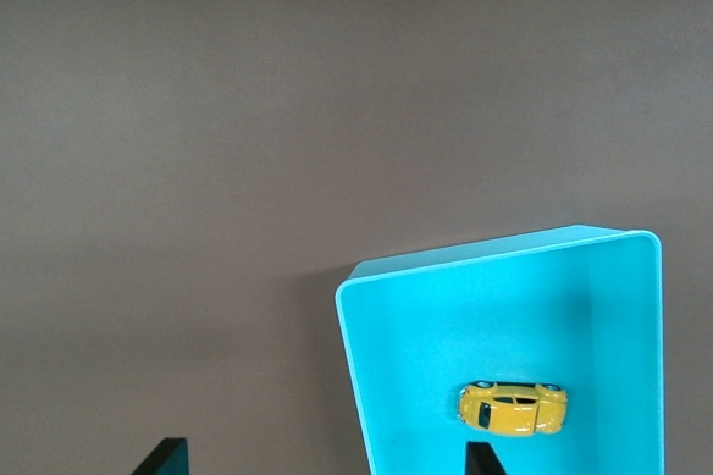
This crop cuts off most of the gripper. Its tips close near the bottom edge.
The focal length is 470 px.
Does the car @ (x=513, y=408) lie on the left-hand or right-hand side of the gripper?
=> right
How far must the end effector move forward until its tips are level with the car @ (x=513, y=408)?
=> 27.5 centimetres
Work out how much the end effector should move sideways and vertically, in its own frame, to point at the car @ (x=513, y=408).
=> 15.8 centimetres right, 9.5 centimetres down
